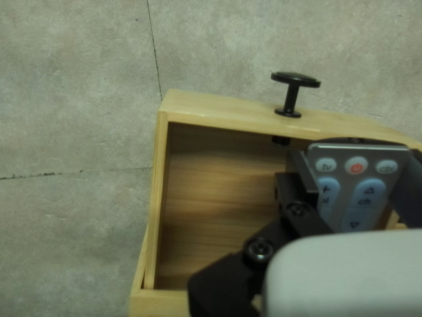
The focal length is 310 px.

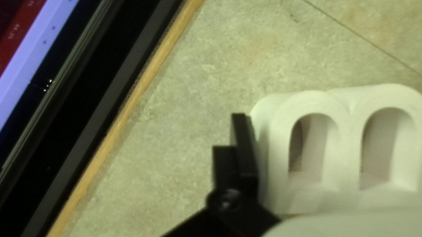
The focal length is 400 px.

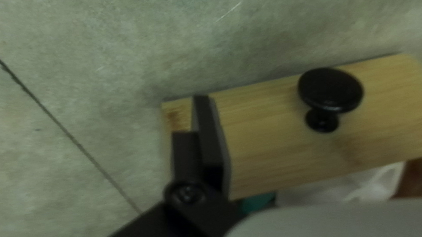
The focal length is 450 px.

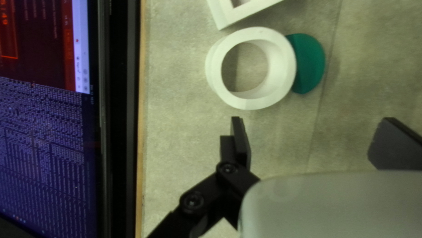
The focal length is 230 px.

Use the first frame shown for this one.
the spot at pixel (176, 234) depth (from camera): 10.4 inches
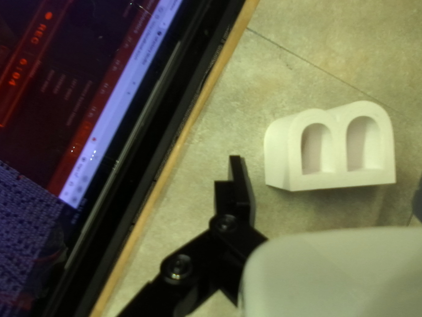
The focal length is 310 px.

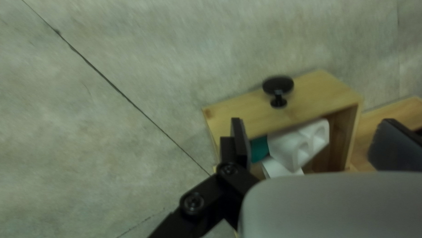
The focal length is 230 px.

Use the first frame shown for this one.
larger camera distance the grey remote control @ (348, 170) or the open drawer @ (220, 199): the open drawer
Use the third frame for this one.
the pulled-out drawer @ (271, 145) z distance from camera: 9.2 inches
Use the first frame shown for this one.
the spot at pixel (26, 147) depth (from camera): 12.8 inches
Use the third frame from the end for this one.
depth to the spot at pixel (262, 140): 9.3 inches
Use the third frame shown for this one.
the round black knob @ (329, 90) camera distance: 8.9 inches
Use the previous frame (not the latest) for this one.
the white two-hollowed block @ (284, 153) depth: 7.0 inches
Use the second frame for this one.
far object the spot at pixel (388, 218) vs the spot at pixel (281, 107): the spot at pixel (281, 107)
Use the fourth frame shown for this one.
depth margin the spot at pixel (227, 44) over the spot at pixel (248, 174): 2.6 inches
